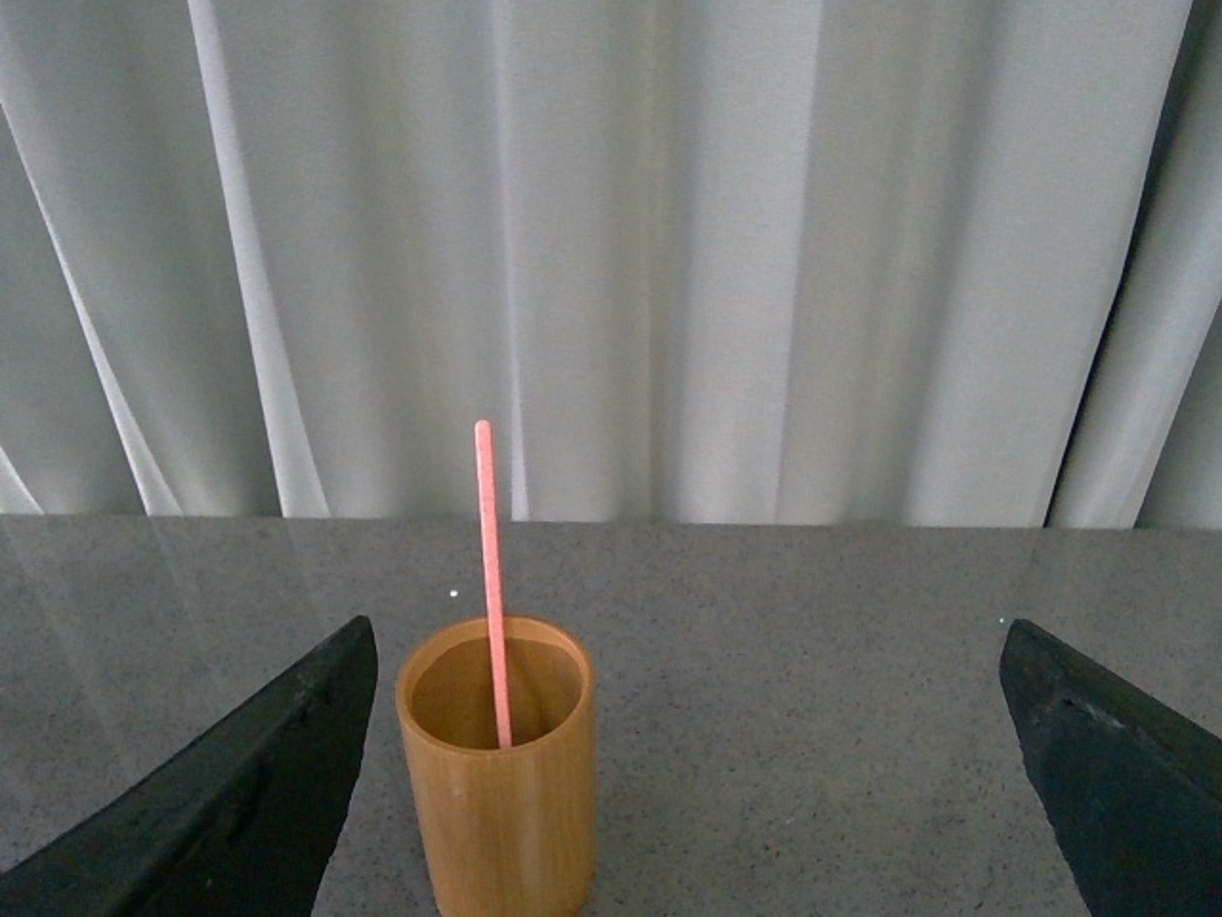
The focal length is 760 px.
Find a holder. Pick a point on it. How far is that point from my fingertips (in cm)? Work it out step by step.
Where the fingertips would meet: pixel (671, 638), depth ~ 10.0 cm
Holder: pixel (493, 803), depth ~ 28.9 cm
Forward = object depth - fingertip depth = 28.9 - 10.0 = 18.9 cm
Right of the fingertips ~ -5.3 cm
Down from the fingertips ~ 10.6 cm
Straight-line distance = sqrt(forward**2 + right**2 + down**2) = sqrt(18.9**2 + (-5.3)**2 + 10.6**2) = 22.3 cm
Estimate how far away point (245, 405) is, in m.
0.634
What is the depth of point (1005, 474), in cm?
61.9
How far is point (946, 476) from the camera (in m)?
0.625
